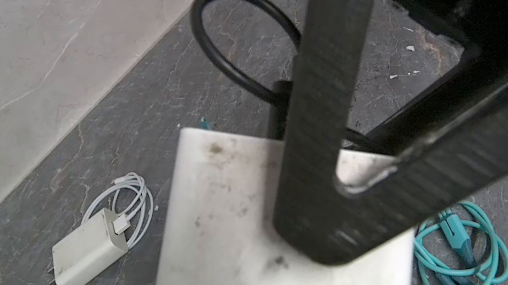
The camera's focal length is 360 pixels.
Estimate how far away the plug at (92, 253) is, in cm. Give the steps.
Actual size ≈ 4.7 cm
Endpoints: (74, 230), (105, 269)
Size in pixels = √((105 - 74)² + (269 - 230)²) = 50 px
Depth = focal length · actual size / size in pixels = 360 · 4.7 / 50 = 33.8 cm
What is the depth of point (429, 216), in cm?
6.1
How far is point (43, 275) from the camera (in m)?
0.36
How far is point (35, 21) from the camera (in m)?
0.46
